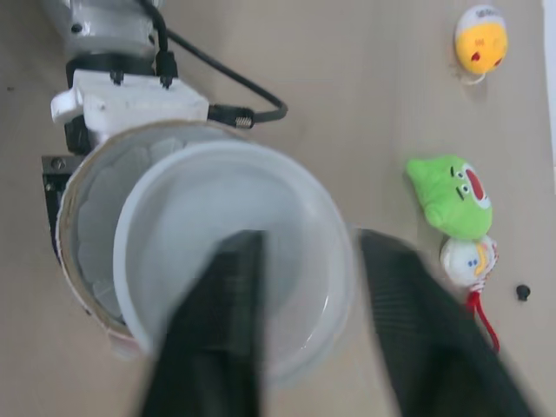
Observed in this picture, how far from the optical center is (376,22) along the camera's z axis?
0.397 metres

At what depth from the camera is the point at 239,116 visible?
0.173 m

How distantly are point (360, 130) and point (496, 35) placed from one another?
0.851ft

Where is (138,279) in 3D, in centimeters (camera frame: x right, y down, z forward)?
(-3.6, 1.8, 8.6)

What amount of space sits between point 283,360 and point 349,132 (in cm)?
28.4

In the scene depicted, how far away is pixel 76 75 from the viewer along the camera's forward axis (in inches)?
5.83

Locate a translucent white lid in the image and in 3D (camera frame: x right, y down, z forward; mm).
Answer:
[200,208], at (-22, 0, 96)

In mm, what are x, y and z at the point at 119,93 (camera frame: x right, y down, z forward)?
(-63, -46, 135)

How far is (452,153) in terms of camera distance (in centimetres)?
42.8

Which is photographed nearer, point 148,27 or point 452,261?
point 148,27

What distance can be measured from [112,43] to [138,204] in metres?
0.140

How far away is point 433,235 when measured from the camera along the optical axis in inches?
15.07

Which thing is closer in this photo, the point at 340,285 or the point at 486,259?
the point at 340,285

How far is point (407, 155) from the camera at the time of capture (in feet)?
1.259

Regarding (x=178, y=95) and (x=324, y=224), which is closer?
(x=324, y=224)

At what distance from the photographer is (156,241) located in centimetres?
9.0

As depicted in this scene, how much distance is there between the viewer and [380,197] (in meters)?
0.351
